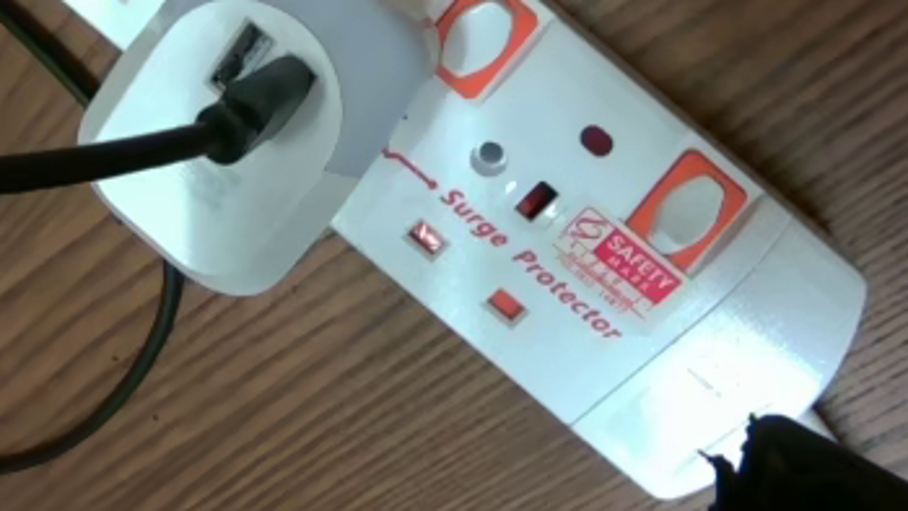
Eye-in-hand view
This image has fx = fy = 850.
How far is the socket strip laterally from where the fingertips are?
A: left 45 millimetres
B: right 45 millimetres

B

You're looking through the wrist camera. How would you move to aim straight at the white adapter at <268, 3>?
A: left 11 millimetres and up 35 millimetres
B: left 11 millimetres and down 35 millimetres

A

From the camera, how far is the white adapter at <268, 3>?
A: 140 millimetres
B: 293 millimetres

A

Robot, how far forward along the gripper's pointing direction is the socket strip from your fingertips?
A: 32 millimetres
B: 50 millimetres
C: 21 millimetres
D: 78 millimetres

D

